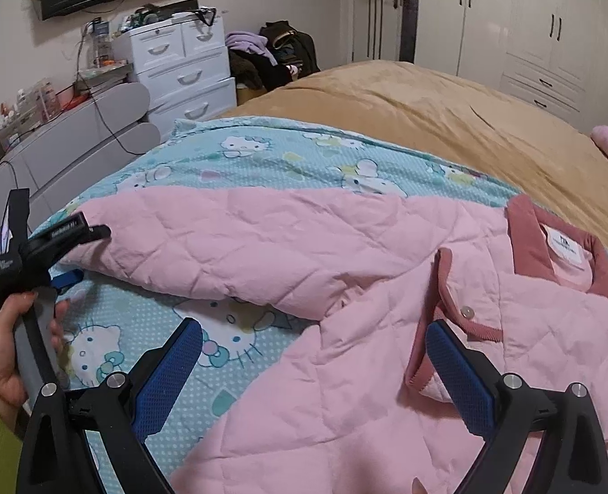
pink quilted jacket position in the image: (362, 310)
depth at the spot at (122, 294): 272 mm
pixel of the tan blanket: (429, 120)
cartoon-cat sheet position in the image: (271, 161)
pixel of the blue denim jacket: not found
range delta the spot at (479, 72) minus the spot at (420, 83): 702 mm
